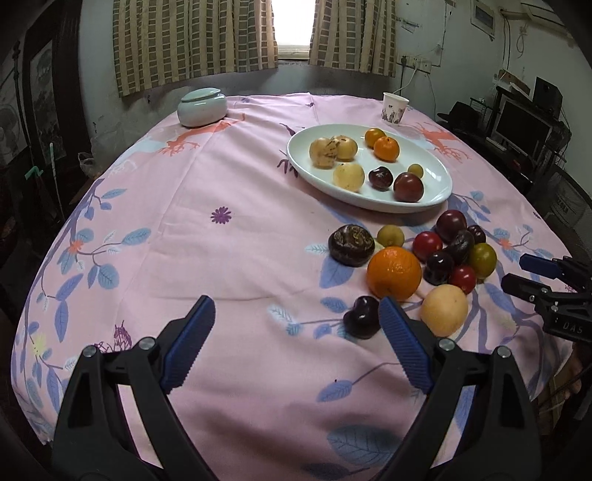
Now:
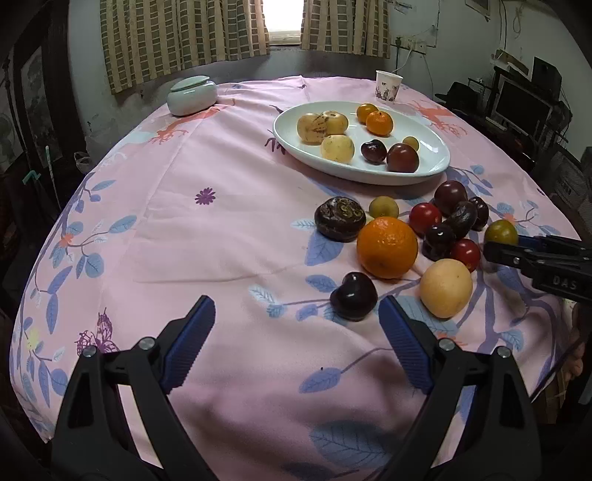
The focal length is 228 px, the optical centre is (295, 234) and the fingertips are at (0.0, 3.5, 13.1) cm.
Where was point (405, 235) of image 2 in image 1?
[411, 264]
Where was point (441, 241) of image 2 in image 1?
[441, 267]
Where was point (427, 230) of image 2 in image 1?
[428, 257]
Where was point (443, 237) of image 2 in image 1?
[443, 264]
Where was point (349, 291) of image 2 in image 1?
[361, 313]
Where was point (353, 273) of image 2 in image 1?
[364, 297]
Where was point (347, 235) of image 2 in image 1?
[358, 261]
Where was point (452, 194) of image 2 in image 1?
[453, 223]
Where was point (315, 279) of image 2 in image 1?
[329, 301]
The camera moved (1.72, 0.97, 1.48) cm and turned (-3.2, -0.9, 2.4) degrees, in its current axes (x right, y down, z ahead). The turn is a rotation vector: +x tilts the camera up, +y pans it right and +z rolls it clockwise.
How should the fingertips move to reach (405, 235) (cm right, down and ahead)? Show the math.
Match in image 1: (411, 264)
Lens distortion: too large to triangulate
Depth ~ 14.8 cm
Right of the camera ~ 7.7 cm
Down from the camera ~ 0.0 cm
Offset = (right, down, depth) - fingertips = (7.7, 0.0, 14.8) - (0.0, 3.5, 13.1) = (7.7, -3.5, 1.7) cm
Between the fingers? no
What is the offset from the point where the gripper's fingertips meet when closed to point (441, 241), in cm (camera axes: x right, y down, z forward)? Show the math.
Match in image 1: (441, 267)
Lens distortion: too large to triangulate
Depth ~ 15.8 cm
Right of the camera ~ 11.8 cm
Down from the camera ~ 0.6 cm
Offset = (right, down, depth) - fingertips = (11.8, 0.6, 15.8) - (0.0, 3.5, 13.1) = (11.8, -2.9, 2.7) cm
Between the fingers? no
